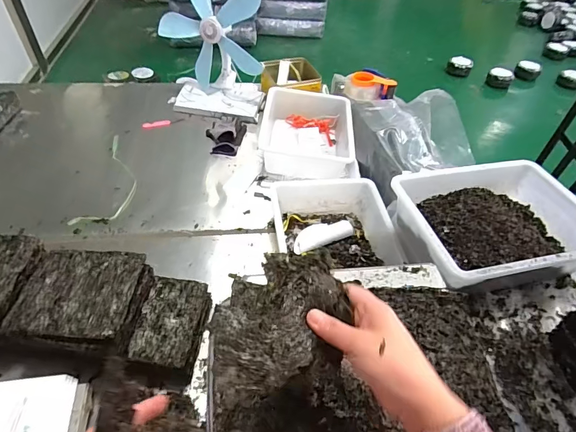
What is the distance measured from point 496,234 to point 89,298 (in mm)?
758

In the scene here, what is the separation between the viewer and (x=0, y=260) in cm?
73.2

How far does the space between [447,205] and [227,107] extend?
870 millimetres

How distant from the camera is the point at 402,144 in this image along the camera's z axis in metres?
1.09

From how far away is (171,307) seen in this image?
755mm

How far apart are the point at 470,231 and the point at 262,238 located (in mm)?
493

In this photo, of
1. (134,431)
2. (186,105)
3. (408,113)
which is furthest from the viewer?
(186,105)

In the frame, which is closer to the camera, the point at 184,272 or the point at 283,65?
the point at 184,272

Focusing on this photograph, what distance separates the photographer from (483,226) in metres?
0.73

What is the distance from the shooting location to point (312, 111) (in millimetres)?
1313

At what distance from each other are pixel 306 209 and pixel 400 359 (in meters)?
0.73

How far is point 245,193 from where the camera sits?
43.28 inches

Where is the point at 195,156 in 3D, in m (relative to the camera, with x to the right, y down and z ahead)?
(-0.304, -0.196, 1.250)

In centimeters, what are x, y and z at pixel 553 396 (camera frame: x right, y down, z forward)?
(42.5, 28.9, 60.6)

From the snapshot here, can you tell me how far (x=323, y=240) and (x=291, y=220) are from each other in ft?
0.37

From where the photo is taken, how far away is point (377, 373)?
12.30 inches

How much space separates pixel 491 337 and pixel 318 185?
0.53 metres

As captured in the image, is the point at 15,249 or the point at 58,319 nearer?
the point at 58,319

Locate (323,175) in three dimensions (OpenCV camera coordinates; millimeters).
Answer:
(105, -122, 1131)

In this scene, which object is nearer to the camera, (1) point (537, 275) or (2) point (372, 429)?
(2) point (372, 429)

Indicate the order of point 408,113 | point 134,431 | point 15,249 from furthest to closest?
point 408,113 > point 15,249 > point 134,431

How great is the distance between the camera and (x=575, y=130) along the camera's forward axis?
1433mm

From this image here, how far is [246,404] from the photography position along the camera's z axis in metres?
0.41
